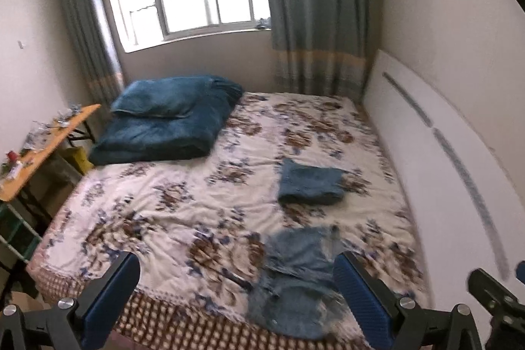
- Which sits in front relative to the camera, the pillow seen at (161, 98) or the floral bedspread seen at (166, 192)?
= floral bedspread
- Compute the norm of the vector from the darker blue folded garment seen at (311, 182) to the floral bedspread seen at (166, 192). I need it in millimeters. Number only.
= 727
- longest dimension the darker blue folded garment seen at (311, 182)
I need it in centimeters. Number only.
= 31.3
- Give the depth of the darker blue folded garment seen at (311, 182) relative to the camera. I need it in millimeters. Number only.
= 1063
